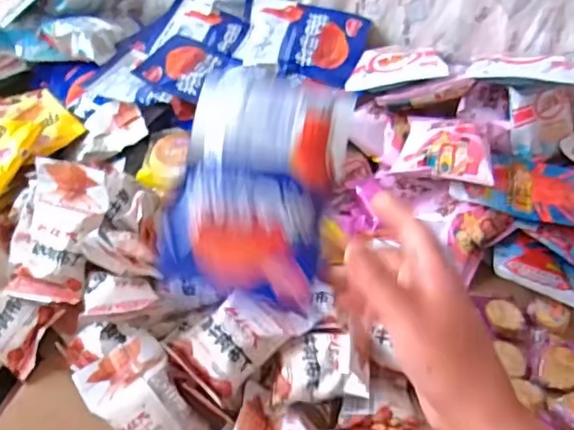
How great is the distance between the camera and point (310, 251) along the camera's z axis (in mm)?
392

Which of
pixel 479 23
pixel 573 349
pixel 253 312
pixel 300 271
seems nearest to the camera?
pixel 300 271

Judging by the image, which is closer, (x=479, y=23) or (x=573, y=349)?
(x=573, y=349)

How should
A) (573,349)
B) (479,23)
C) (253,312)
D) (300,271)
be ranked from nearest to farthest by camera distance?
(300,271), (253,312), (573,349), (479,23)

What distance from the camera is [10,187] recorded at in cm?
60.1

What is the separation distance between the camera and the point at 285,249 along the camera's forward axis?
0.39 metres

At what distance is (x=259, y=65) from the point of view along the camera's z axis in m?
0.71

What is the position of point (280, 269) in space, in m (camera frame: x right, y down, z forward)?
(-0.005, 0.037, 0.387)

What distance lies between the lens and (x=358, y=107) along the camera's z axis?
71.8 cm

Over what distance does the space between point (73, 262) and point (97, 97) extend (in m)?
0.25

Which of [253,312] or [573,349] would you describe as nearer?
[253,312]

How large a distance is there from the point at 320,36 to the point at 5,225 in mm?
450

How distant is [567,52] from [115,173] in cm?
57.4

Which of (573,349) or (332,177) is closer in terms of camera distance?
(332,177)

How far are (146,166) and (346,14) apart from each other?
36.0cm

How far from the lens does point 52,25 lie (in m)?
0.71

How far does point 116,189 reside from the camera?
56.4 cm

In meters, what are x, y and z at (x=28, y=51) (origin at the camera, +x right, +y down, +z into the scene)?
(-0.357, -0.225, 0.743)

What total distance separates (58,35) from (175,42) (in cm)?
15.2

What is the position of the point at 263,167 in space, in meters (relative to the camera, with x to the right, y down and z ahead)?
(-0.018, -0.035, 0.392)

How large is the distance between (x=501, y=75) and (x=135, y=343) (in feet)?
1.66

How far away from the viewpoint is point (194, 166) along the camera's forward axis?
15.71 inches

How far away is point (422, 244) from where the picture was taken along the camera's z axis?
1.186 feet
